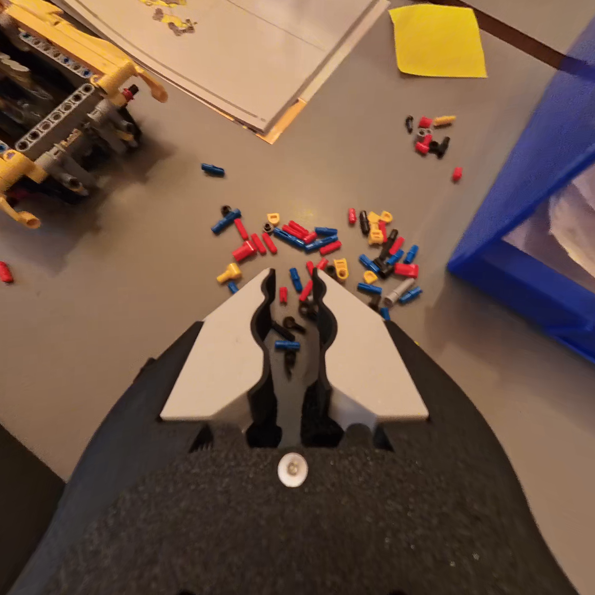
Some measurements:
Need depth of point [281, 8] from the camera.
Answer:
221 mm
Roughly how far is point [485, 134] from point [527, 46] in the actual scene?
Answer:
110 mm
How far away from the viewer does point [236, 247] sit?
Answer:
174 mm
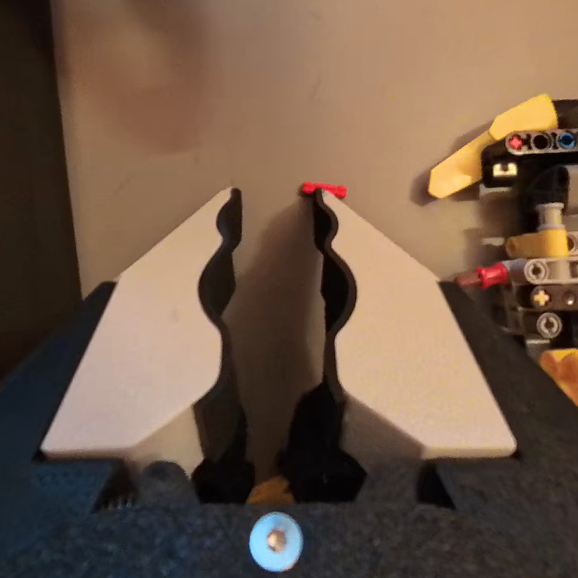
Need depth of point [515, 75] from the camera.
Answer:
154 mm
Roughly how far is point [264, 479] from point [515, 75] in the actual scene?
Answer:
170 mm
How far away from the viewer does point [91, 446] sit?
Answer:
66 mm
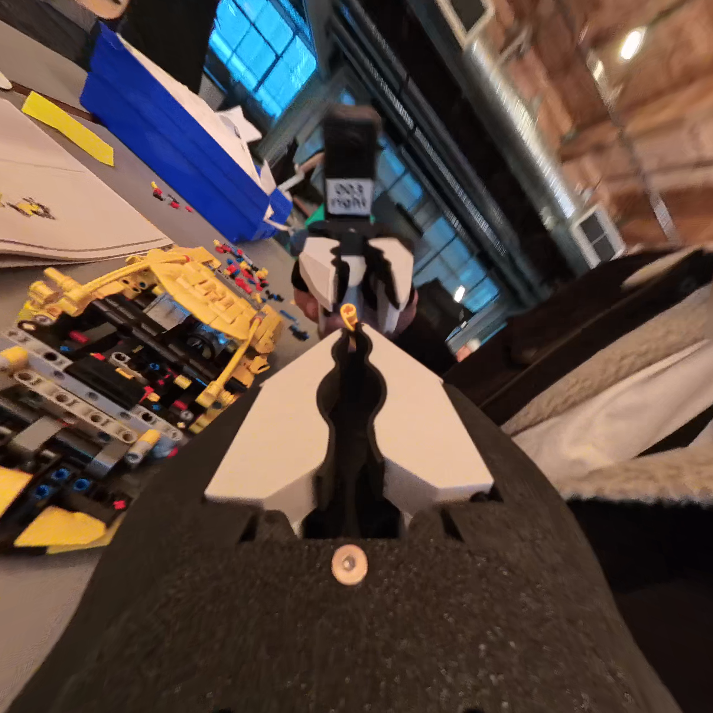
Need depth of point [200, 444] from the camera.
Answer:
76 mm
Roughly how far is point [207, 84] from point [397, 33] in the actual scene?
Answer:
2654 mm
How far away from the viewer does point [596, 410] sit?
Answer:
246 mm
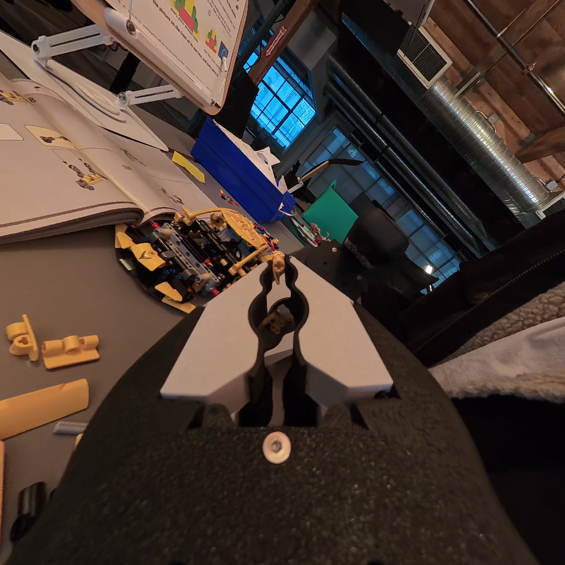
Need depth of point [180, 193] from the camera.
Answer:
402 mm
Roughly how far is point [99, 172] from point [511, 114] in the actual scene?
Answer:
4950 mm
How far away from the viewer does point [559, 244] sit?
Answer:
260 mm
